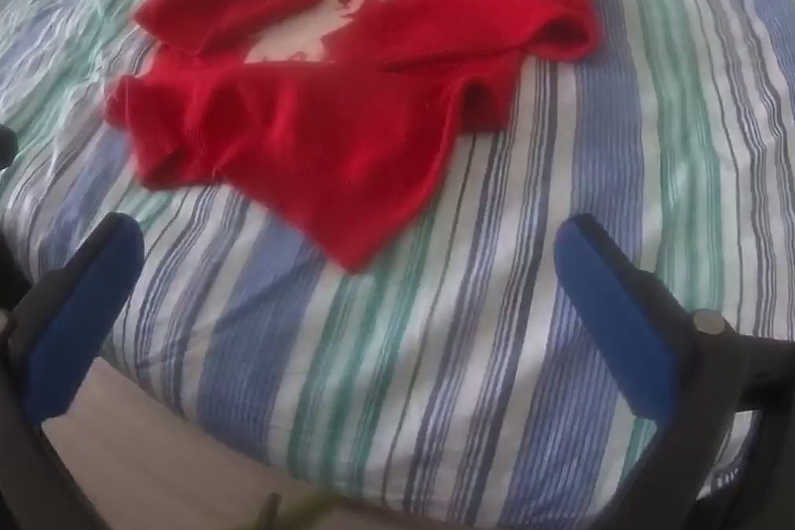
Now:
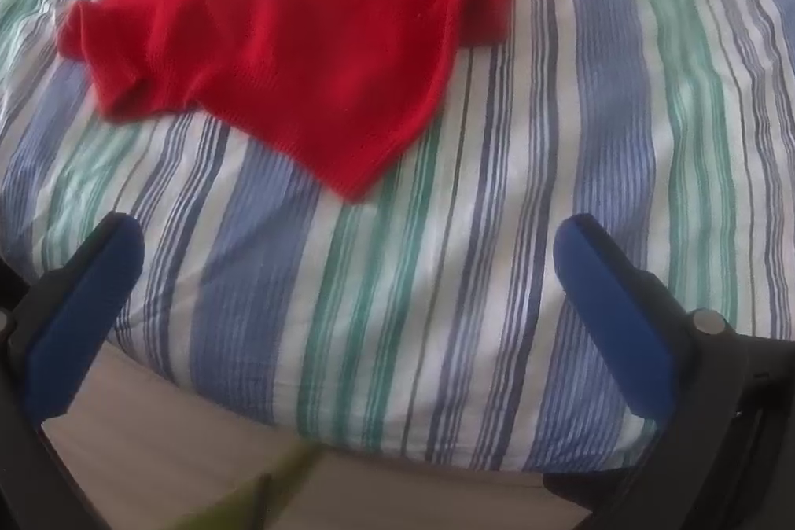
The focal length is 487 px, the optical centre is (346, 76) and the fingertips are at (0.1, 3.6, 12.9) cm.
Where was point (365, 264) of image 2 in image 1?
[359, 327]
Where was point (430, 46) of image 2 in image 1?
[433, 134]
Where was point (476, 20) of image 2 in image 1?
[477, 110]
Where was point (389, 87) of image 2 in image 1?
[394, 171]
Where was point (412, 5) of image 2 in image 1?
[420, 96]
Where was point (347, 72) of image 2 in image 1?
[357, 155]
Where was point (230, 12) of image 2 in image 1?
[258, 97]
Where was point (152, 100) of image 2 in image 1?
[185, 170]
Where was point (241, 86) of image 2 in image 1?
[263, 163]
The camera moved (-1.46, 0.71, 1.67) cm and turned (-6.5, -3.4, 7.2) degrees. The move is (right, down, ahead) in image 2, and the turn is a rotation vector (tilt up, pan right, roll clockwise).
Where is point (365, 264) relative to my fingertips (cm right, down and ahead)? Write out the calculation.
In image 1: (359, 327)
Lens distortion: too large to triangulate
Depth by eye ≈ 25.1 cm
Right of the camera ≈ 1.0 cm
Down from the camera ≈ 10.2 cm
Offset = (right, down, depth) - fingertips = (1.0, 10.2, 25.1) - (0.1, 3.6, 12.9) = (0.9, 6.6, 12.2) cm
Would closing now pinch that exact spot? no
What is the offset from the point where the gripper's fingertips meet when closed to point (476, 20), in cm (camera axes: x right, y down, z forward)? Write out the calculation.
In image 1: (477, 110)
Lens distortion: too large to triangulate
Depth by eye ≈ 31.2 cm
Right of the camera ≈ 8.6 cm
Down from the camera ≈ -3.7 cm
Offset = (right, down, depth) - fingertips = (8.6, -3.7, 31.2) - (0.1, 3.6, 12.9) = (8.5, -7.3, 18.3) cm
Would closing now pinch that exact spot? no
